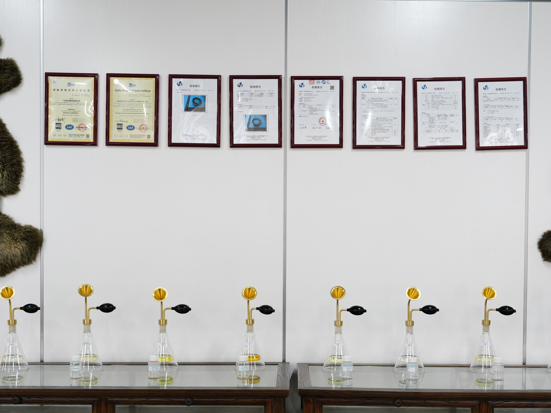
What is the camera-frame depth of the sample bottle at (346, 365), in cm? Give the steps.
Edge pixels: (347, 355), (345, 379)
Actual span across the line of sight ≈ 9.9 cm
Span in the image = √((347 − 345)² + (379 − 355)²) = 24 px
Focal length ≈ 770 px
Depth = focal length × actual span / span in the image = 770 × 9.9 / 24 = 317.6 cm
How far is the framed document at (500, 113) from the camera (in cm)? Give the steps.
Edge pixels: (500, 78), (500, 148)
Actual span across the line of sight ≈ 32.4 cm
Span in the image = 148 − 78 = 70 px
Depth = focal length × actual span / span in the image = 770 × 32.4 / 70 = 356.4 cm
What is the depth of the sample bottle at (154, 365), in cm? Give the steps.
Edge pixels: (154, 355), (154, 378)
Actual span across the line of sight ≈ 9.6 cm
Span in the image = 378 − 355 = 23 px
Depth = focal length × actual span / span in the image = 770 × 9.6 / 23 = 321.4 cm
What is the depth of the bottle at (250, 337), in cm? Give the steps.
Edge pixels: (253, 287), (252, 373)
Actual span across the line of sight ≈ 38.7 cm
Span in the image = √((253 − 252)² + (373 − 287)²) = 86 px
Depth = focal length × actual span / span in the image = 770 × 38.7 / 86 = 346.5 cm
